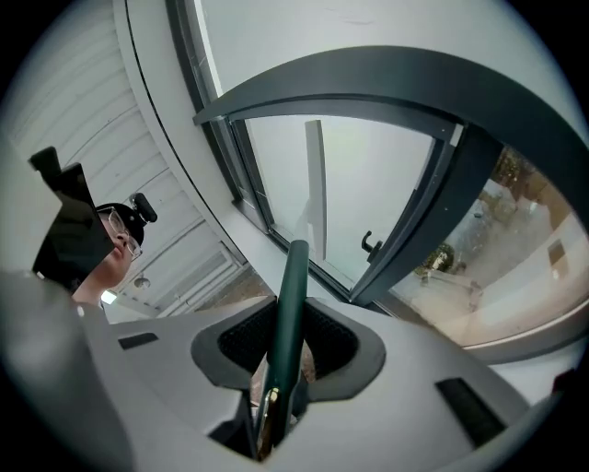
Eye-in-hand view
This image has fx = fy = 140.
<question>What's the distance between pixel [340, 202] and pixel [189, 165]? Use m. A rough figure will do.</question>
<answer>Looks like 1.36 m.</answer>
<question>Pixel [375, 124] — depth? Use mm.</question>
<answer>Looks like 241 mm.</answer>
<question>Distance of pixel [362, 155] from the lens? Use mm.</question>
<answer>Somewhere near 315 mm.</answer>
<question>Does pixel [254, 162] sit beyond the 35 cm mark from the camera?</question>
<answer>yes</answer>
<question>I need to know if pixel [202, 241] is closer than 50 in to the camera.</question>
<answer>no</answer>
